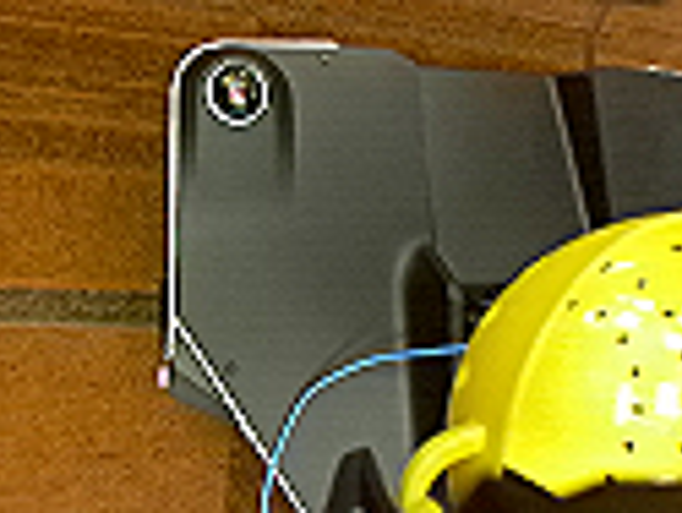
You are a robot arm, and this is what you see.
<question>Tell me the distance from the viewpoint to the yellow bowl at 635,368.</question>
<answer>approximately 146 millimetres</answer>
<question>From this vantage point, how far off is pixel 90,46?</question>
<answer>approximately 668 millimetres</answer>
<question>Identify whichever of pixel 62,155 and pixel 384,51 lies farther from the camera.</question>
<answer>pixel 62,155</answer>
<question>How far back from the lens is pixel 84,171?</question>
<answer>approximately 661 millimetres</answer>
